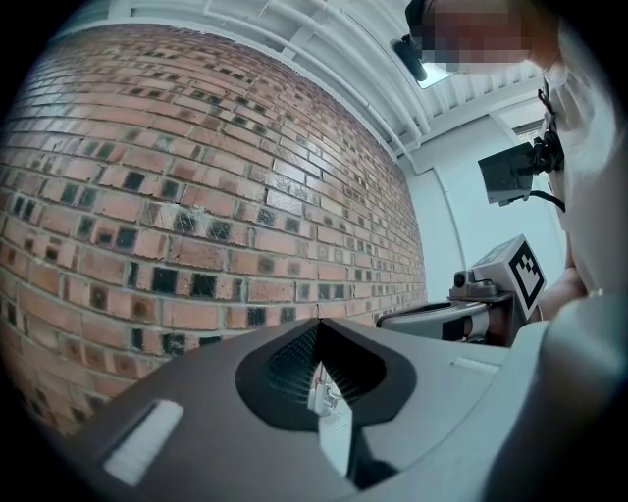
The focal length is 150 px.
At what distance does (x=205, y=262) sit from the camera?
25.9 centimetres

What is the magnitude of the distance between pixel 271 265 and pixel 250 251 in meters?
0.060

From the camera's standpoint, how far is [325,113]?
0.699m

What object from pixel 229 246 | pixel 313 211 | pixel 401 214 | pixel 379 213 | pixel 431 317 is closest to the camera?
pixel 431 317

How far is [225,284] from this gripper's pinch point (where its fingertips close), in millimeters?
258

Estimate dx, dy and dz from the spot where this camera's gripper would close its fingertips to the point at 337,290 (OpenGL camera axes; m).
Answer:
(0.063, -0.087, -0.361)

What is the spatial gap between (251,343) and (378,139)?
1.782 m

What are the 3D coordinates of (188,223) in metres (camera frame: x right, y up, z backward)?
(-0.260, 0.051, -0.249)

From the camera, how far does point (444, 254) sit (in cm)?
114.5

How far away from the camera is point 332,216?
525 millimetres

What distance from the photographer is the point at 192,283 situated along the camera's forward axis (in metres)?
0.236

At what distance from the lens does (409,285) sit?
91.0 centimetres

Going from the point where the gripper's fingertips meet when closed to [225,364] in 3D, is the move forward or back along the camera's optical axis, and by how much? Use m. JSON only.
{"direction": "back", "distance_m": 0.063}

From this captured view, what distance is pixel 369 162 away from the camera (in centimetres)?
89.6

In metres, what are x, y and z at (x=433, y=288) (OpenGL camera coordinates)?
(1.111, -0.387, -1.160)

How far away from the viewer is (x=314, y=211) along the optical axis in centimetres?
47.6

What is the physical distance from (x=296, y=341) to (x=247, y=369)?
35mm

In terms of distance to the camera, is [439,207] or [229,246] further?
[439,207]

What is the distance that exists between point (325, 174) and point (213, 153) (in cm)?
39.9

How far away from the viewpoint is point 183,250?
23.5cm

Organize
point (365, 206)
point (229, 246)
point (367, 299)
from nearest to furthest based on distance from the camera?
point (229, 246), point (367, 299), point (365, 206)

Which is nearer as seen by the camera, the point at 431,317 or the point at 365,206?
the point at 431,317

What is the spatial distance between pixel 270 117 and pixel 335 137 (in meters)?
0.386

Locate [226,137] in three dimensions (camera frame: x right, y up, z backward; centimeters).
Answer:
(-24.9, 30.9, -32.0)

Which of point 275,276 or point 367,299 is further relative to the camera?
point 367,299

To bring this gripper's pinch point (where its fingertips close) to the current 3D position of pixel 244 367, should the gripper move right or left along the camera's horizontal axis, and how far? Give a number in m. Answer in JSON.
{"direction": "left", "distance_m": 0.037}

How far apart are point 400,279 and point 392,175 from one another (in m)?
0.950
